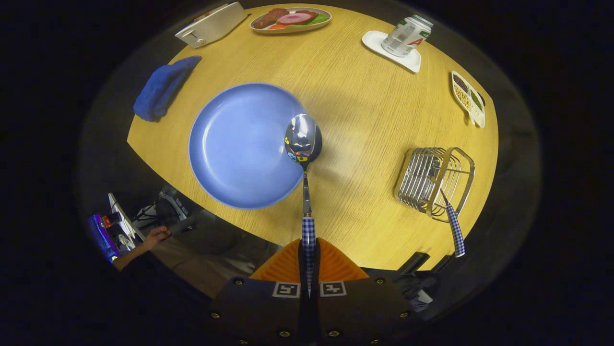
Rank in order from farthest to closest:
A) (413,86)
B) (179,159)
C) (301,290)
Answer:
(179,159)
(413,86)
(301,290)

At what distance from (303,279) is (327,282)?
17mm

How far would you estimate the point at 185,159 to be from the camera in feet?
0.798

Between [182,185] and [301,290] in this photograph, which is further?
[182,185]

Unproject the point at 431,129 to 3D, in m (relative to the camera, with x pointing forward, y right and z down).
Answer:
(0.222, 0.234, -0.111)

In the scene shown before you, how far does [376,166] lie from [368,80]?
0.179 m

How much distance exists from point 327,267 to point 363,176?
0.602ft

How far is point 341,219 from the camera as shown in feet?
0.835

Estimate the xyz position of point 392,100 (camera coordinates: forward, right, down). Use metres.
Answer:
(0.219, 0.144, -0.160)

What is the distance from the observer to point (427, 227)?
25.5cm

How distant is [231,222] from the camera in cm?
26.3

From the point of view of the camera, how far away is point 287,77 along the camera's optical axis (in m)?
0.217

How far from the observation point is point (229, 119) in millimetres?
221

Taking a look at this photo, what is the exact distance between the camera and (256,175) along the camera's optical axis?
0.239 meters

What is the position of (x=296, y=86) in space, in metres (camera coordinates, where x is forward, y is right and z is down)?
(0.221, -0.025, -0.178)

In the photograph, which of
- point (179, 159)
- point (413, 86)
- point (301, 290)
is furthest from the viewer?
point (179, 159)

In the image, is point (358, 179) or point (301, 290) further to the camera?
point (358, 179)

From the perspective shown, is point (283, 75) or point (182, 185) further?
point (182, 185)

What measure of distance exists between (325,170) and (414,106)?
0.731 ft

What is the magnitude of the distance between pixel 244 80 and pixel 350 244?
0.404 meters

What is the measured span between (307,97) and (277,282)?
269 mm

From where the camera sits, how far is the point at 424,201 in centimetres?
16.4

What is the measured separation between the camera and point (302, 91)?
222mm
